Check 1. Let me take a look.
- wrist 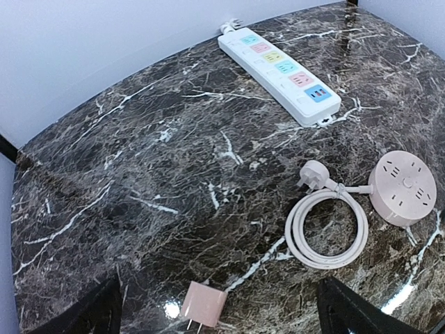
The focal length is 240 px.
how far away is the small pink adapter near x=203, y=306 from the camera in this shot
0.224 m

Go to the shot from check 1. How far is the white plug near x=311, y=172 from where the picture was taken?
0.275 m

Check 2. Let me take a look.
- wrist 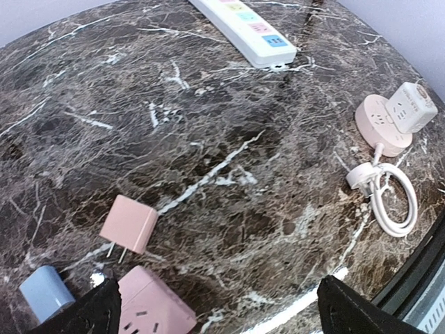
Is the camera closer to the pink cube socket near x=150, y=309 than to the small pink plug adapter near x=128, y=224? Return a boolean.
true

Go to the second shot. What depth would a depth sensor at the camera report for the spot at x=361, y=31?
0.491 m

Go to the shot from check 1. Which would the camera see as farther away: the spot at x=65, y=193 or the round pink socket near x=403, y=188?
the spot at x=65, y=193

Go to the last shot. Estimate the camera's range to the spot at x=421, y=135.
0.333 m

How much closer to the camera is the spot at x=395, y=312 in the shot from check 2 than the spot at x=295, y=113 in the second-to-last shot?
0.148 m

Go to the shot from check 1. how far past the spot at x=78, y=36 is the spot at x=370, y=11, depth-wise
0.171 m

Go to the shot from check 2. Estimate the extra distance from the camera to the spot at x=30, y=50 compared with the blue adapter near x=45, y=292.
0.178 m

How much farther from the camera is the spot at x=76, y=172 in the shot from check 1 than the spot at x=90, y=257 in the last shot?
0.196 m

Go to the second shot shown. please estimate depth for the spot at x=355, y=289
0.207 m

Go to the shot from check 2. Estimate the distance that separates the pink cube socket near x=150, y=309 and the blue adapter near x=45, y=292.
0.111 m

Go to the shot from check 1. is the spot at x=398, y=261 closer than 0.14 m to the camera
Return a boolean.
false

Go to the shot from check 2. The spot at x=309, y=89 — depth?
0.335 m

